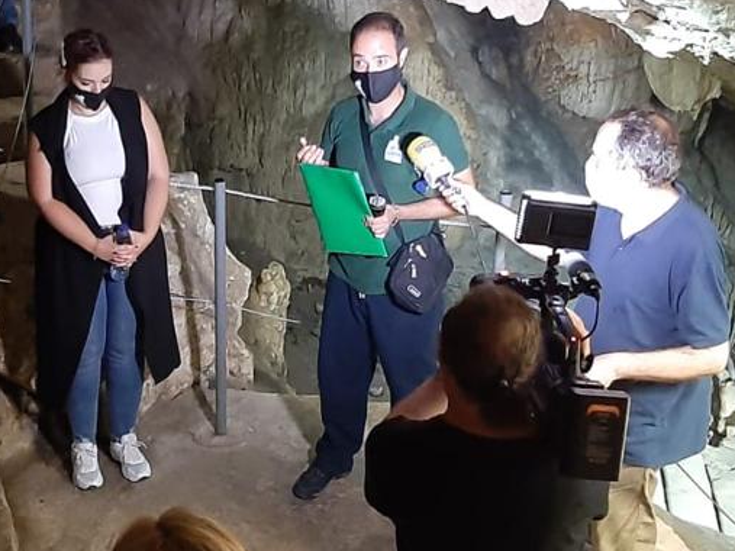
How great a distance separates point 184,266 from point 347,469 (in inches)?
51.3

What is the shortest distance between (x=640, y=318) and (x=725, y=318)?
0.22 m

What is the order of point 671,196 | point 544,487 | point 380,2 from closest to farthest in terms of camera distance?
point 544,487 < point 671,196 < point 380,2

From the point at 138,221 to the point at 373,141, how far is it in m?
0.90

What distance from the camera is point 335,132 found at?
4548 millimetres

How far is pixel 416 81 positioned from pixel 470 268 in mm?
1559

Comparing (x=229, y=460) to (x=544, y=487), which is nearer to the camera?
(x=544, y=487)

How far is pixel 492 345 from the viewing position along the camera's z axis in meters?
2.49

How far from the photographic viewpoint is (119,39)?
353 inches

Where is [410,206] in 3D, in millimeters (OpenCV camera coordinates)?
(143, -234, 4454)

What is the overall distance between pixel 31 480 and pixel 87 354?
618mm

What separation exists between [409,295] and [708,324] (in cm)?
119

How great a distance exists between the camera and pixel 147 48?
910 cm

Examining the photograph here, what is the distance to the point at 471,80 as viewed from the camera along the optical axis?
33.7 feet

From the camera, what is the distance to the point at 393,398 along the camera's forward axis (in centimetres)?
491

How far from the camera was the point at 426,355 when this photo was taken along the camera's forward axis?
472cm

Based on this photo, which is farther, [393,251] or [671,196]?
[393,251]

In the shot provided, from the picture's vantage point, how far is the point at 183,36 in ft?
30.1

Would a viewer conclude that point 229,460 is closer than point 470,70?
Yes

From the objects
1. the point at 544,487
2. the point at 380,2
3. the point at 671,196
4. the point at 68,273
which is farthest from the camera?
the point at 380,2

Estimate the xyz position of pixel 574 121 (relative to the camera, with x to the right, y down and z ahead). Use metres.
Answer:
(1.58, -1.19, 10.29)

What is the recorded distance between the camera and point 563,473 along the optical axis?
2.53 m

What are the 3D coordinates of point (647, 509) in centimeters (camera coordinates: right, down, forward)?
(83, 71, 404)
